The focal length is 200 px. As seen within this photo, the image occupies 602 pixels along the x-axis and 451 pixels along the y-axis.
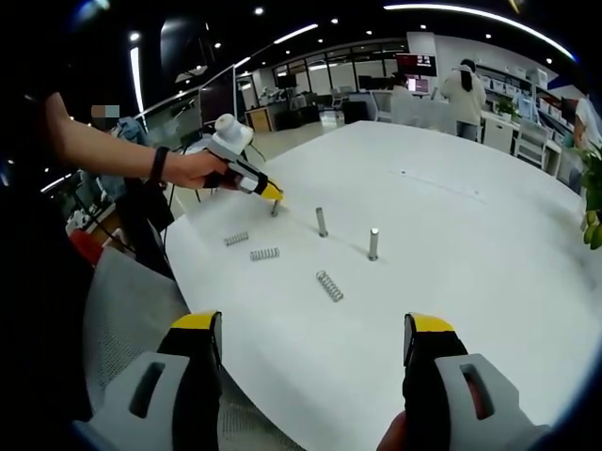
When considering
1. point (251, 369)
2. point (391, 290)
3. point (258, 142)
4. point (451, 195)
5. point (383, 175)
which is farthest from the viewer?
point (258, 142)

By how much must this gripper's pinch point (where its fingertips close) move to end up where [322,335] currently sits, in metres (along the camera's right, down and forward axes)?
(0.012, 0.070, 0.097)

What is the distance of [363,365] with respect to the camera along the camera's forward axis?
0.599 ft

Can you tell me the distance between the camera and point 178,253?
1.330ft

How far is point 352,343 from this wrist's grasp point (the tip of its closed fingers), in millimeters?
121

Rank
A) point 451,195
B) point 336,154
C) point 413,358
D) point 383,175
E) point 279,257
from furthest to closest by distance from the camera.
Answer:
point 336,154 > point 383,175 > point 451,195 > point 279,257 > point 413,358

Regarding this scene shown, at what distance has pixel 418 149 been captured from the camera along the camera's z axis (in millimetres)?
607

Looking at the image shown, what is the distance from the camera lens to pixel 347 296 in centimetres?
26.0

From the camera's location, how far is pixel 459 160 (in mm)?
516

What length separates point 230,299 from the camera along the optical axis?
0.287 meters

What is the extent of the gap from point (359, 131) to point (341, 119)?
179.21 inches

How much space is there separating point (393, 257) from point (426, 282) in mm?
67

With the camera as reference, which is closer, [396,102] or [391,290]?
[391,290]

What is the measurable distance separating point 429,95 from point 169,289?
364.6cm

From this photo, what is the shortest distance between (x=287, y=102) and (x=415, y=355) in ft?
18.617

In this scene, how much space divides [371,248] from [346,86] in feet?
20.943

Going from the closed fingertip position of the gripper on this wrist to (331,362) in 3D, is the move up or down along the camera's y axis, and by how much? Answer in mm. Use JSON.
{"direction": "down", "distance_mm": 93}

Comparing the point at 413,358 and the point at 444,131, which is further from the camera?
the point at 444,131

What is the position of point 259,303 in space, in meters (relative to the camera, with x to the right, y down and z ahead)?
(-0.074, 0.110, 0.274)

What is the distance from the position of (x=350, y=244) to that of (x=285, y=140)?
401.5 centimetres

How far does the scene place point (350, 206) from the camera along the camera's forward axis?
1.360ft

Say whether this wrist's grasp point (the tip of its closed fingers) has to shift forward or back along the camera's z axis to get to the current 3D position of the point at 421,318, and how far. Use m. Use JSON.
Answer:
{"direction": "back", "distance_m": 0.035}

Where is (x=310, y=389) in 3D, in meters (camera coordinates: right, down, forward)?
(0.002, 0.180, 0.171)

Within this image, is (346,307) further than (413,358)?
Yes

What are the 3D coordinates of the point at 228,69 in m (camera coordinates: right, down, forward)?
(-0.247, -0.492, 0.423)

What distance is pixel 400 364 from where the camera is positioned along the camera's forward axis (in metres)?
0.173

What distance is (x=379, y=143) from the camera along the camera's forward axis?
69.7 centimetres
